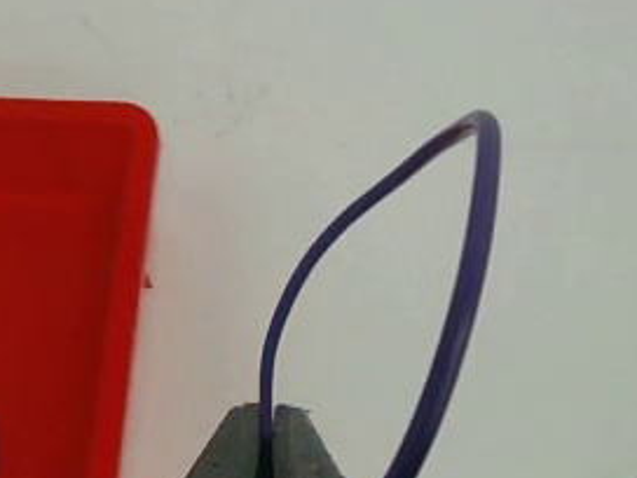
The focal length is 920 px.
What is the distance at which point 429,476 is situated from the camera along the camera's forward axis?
0.47 metres

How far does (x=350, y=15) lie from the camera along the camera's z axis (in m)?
0.61

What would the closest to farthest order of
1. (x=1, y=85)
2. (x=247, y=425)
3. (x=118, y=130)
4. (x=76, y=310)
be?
1. (x=247, y=425)
2. (x=118, y=130)
3. (x=76, y=310)
4. (x=1, y=85)

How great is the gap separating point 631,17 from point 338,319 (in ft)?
0.94

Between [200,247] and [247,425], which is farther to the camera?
[200,247]

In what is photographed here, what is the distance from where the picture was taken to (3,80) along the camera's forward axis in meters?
0.59

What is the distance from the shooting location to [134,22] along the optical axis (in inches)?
23.90

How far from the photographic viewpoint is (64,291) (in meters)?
0.51

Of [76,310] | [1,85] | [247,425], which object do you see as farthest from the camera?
[1,85]

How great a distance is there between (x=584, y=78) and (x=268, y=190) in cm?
21.4

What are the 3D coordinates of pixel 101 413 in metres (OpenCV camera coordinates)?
(-0.101, 0.080, 0.405)

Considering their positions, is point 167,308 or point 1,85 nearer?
point 167,308

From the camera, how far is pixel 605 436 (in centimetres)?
48.6

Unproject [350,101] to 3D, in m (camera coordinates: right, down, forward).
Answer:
(0.016, -0.084, 0.580)

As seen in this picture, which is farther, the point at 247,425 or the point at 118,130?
the point at 118,130

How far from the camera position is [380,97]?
1.911 ft

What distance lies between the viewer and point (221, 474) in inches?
4.18

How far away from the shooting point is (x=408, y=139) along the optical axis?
0.57m

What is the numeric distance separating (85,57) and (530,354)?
335 mm

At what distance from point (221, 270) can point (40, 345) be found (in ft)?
0.36

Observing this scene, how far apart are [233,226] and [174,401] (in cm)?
11.2

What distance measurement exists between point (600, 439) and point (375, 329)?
0.440 feet

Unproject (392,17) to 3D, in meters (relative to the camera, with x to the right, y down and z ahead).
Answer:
(0.044, -0.142, 0.610)
